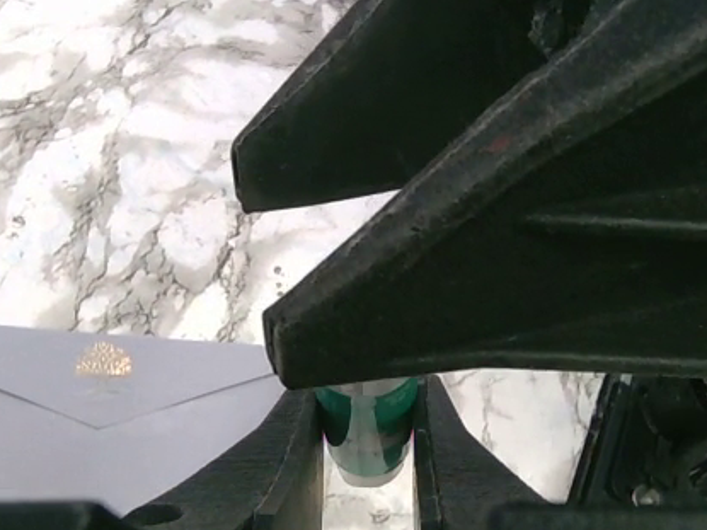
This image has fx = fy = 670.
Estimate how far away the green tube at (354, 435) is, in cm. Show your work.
Physical size ~ 1.4 cm
Edges: (325, 439), (410, 430)
Size in the image = sqrt((410 - 325)**2 + (439 - 430)**2) = 85 px
Depth = focal length * physical size / size in the image = 670 * 1.4 / 85 = 11.0 cm
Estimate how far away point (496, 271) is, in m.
0.083
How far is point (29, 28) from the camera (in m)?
0.488
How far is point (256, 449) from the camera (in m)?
0.099
